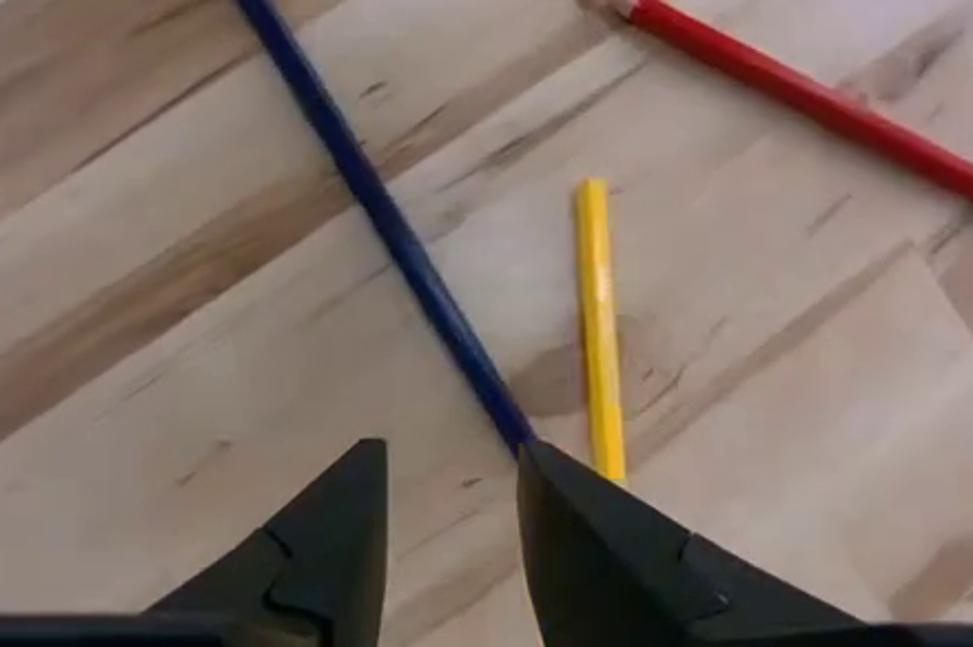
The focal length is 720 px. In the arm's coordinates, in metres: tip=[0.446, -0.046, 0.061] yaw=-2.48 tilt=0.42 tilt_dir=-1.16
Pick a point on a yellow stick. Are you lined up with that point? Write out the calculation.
Yellow stick: at (595, 222)
Spot straight below the gripper: (409, 443)
Offset right in the image ≈ 0.047 m
Offset up in the image ≈ 0.056 m
Image right, in the arm's axes = (cos(yaw), sin(yaw)) = (cos(-2.48), sin(-2.48)) = (-0.789, -0.614)
Image up, in the arm's axes = (-sin(yaw), cos(yaw)) = (0.614, -0.789)
Move = offset right × image right + offset up × image up = 0.047 × (-0.789, -0.614) + 0.056 × (0.614, -0.789) = (-0.003, -0.073) m
Target = tip + move = (0.446, -0.046) + (-0.003, -0.073) = (0.443, -0.119) m
Length of the move = √((-0.003)² + (-0.073)²) = 0.073 m
Lined up (within 0.02 m)? 0.073 ≥ 0.02, so no
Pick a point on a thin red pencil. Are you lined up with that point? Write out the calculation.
Thin red pencil: at (648, 12)
Spot straight below the gripper: (409, 443)
Offset right in the image ≈ 0.062 m
Offset up in the image ≈ 0.112 m
Image right, in the arm's axes = (cos(yaw), sin(yaw)) = (cos(-2.48), sin(-2.48)) = (-0.789, -0.614)
Image up, in the arm's axes = (-sin(yaw), cos(yaw)) = (0.614, -0.789)
Move = offset right × image right + offset up × image up = 0.062 × (-0.789, -0.614) + 0.112 × (0.614, -0.789) = (0.020, -0.126) m
Target = tip + move = (0.446, -0.046) + (0.020, -0.126) = (0.466, -0.172) m
Length of the move = √(0.020² + (-0.126)²) = 0.128 m
Lined up (within 0.02 m)? 0.128 ≥ 0.02, so no
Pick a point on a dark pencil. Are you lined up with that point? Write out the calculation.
Dark pencil: at (298, 72)
Spot straight below the gripper: (409, 443)
Offset right in the image ≈ -0.029 m
Offset up in the image ≈ 0.093 m
Image right, in the arm's axes = (cos(yaw), sin(yaw)) = (cos(-2.48), sin(-2.48)) = (-0.789, -0.614)
Image up, in the arm's axes = (-sin(yaw), cos(yaw)) = (0.614, -0.789)
Move = offset right × image right + offset up × image up = -0.029 × (-0.789, -0.614) + 0.093 × (0.614, -0.789) = (0.080, -0.056) m
Target = tip + move = (0.446, -0.046) + (0.080, -0.056) = (0.526, -0.102) m
Length of the move = √(0.080² + (-0.056)²) = 0.098 m
Lined up (within 0.02 m)? 0.098 ≥ 0.02, so no
